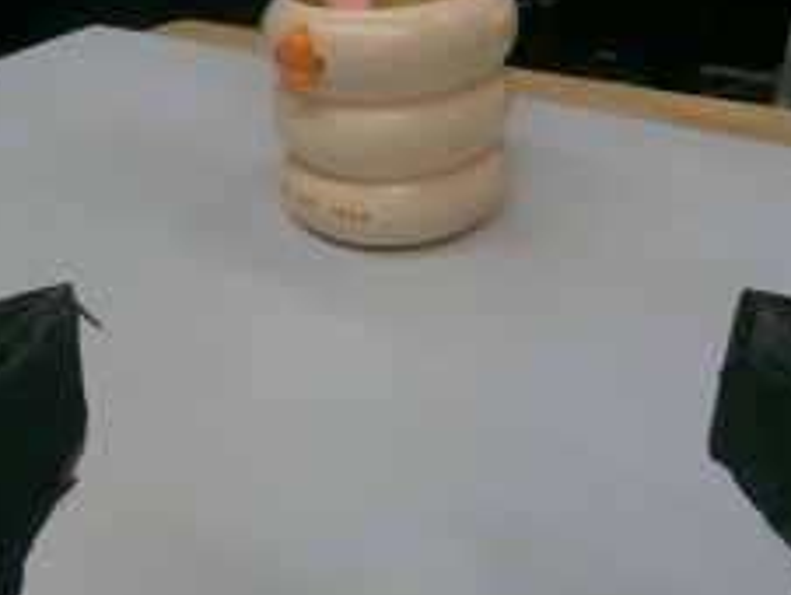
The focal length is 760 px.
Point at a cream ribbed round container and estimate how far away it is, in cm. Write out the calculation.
Location: (390, 103)
Edges: (274, 103), (509, 103)
Size in pixels = 509 - 274 = 235 px
Actual size ≈ 9.4 cm
Distance = focal length · actual size / size in pixels = 760 · 9.4 / 235 = 30.4 cm
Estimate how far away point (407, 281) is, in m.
0.30
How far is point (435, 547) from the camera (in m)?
0.20
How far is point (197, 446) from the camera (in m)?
0.24
